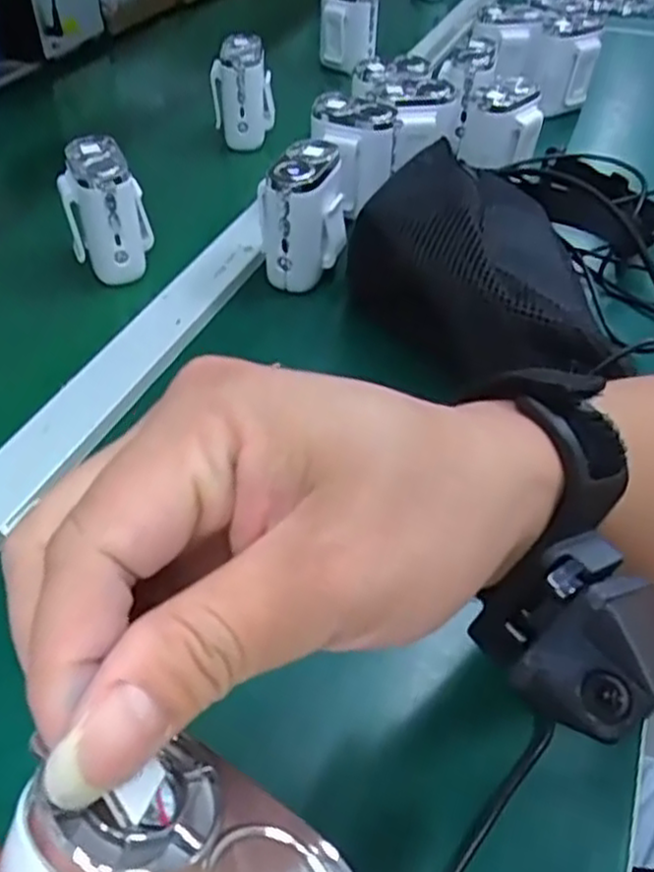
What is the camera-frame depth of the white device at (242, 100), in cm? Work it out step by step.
Edges: (236, 33), (248, 151)
True size across the view ~ 11.2 cm
Size in the image = sqrt((248 - 236)**2 + (151 - 33)**2) = 119 px
Focal length ~ 720 px
Depth = focal length * true size / size in the image = 720 * 11.2 / 119 = 67.8 cm
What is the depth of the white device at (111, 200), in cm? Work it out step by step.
Edges: (87, 135), (126, 284)
True size across the view ~ 11.1 cm
Size in the image = sqrt((126 - 87)**2 + (284 - 135)**2) = 154 px
Depth = focal length * true size / size in the image = 720 * 11.1 / 154 = 51.9 cm
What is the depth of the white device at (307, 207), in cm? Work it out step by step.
Edges: (297, 141), (308, 291)
True size across the view ~ 10.6 cm
Size in the image = sqrt((308 - 297)**2 + (291 - 141)**2) = 150 px
Depth = focal length * true size / size in the image = 720 * 10.6 / 150 = 50.9 cm
